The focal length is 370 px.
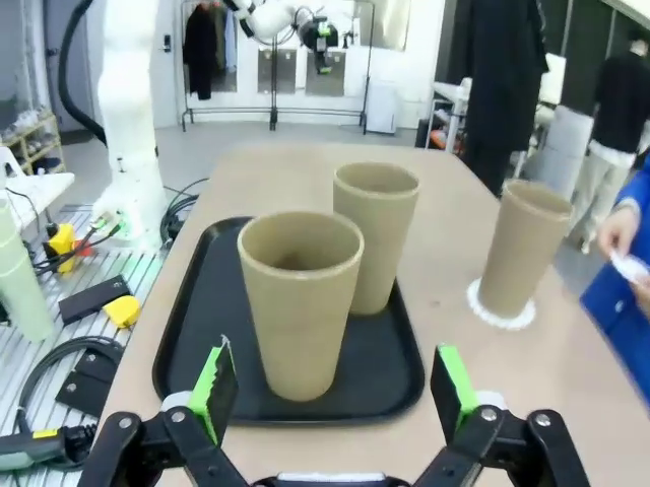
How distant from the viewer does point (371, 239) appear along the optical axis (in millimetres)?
344

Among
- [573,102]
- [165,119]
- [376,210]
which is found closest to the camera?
[376,210]

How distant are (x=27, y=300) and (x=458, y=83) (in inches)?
177.19

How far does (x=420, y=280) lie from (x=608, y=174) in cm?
243.9

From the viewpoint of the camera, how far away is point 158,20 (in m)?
3.13

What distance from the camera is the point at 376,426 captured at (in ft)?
0.99

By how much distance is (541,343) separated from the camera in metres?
0.39

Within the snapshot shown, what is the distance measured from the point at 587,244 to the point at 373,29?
299.4cm

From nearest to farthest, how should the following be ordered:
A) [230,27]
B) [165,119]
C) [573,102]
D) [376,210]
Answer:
[376,210] < [230,27] < [165,119] < [573,102]

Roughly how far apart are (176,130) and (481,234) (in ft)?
12.99

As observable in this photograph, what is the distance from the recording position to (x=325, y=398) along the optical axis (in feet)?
1.06

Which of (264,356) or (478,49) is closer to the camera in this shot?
(264,356)

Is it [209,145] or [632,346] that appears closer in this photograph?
[632,346]

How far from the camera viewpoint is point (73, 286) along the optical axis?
62.1 centimetres

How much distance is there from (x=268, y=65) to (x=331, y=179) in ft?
11.39

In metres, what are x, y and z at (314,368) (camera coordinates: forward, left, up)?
(0.290, 0.011, -0.093)

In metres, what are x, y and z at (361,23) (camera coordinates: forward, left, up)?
(3.385, -0.359, 2.453)

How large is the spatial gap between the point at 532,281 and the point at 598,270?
2376 millimetres

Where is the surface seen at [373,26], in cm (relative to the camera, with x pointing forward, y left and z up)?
(342.3, -49.4, 244.5)

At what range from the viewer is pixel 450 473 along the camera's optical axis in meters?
0.07

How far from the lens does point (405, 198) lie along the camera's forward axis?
32.4cm

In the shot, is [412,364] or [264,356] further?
[412,364]

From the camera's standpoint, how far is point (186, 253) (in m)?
0.50
